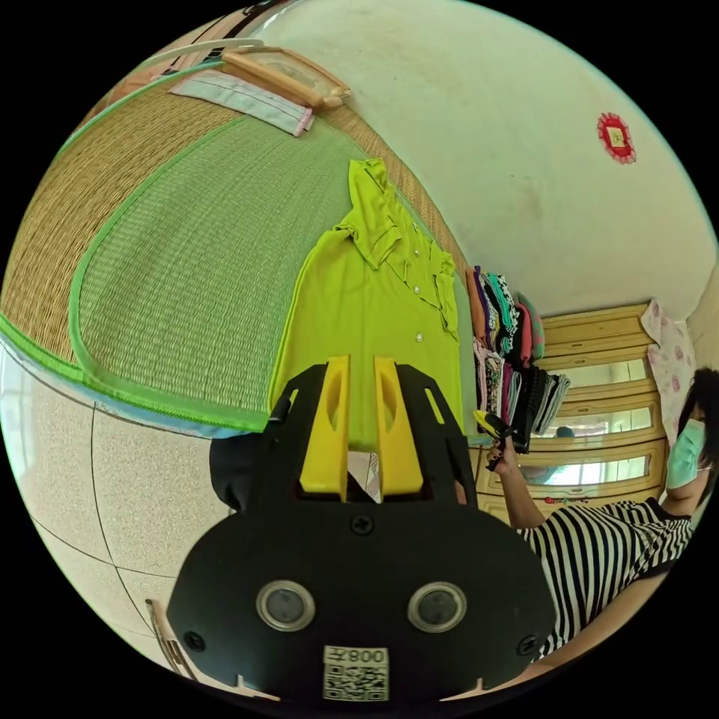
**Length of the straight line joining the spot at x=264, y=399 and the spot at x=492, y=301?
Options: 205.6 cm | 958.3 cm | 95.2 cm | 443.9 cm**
205.6 cm

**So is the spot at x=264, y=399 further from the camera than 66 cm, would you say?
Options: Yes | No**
No

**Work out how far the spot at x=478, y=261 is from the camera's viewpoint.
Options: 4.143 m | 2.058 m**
2.058 m

